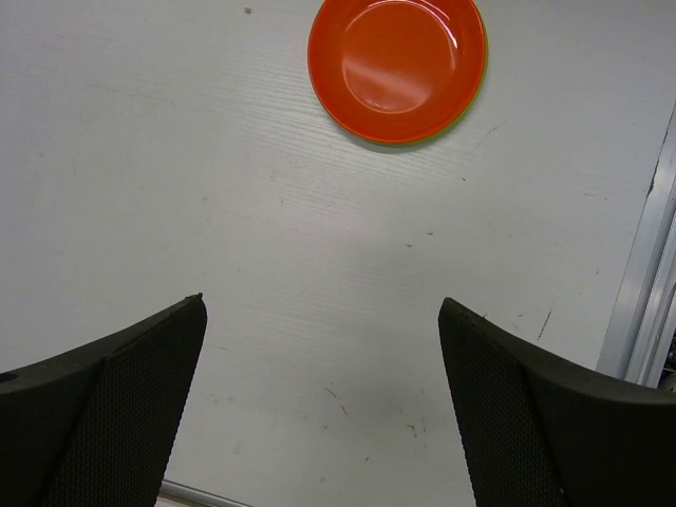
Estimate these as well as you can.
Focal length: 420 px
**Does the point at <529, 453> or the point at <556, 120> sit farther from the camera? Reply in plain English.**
Of the point at <529, 453> and the point at <556, 120>, the more distant from the viewpoint is the point at <556, 120>.

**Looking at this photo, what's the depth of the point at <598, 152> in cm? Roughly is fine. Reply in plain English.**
The distance from the camera to the point at <598, 152> is 36 cm.

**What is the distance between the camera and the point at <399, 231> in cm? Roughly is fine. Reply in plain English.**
The estimated depth of the point at <399, 231> from the camera is 39 cm.

